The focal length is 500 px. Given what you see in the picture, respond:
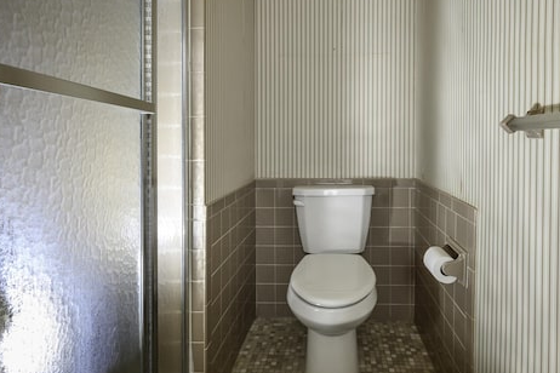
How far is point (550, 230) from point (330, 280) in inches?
46.5

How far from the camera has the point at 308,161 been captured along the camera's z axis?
311 centimetres

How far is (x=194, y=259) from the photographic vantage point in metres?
1.85

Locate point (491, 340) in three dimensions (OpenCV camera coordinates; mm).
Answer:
(657, 479, 1543)

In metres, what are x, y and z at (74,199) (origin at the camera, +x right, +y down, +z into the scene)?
(-0.45, 0.03, 1.12)

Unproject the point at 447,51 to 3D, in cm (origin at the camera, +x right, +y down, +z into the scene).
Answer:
(73, -59, 217)

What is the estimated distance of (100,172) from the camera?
1.25 meters

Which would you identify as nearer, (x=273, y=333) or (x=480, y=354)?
(x=480, y=354)

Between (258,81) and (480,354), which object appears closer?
(480,354)

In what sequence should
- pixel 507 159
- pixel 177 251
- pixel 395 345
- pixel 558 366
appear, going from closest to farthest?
pixel 558 366, pixel 507 159, pixel 177 251, pixel 395 345

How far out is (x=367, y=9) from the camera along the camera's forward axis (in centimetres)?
302

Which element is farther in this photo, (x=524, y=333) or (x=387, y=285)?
(x=387, y=285)

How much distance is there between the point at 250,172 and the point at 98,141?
1.74m

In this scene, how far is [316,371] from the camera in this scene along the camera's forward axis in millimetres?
2144

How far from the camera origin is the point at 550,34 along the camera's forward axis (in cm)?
114

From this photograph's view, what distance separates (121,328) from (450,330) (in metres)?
1.35

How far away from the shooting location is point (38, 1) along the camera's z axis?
38.4 inches

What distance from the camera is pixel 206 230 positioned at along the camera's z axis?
1.86 m

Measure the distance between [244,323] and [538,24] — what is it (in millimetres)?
2113

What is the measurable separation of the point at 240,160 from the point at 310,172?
0.61 meters

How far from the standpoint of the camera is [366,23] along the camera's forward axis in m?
3.03

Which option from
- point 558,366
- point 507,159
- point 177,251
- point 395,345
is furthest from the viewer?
point 395,345

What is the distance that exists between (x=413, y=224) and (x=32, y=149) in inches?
97.7
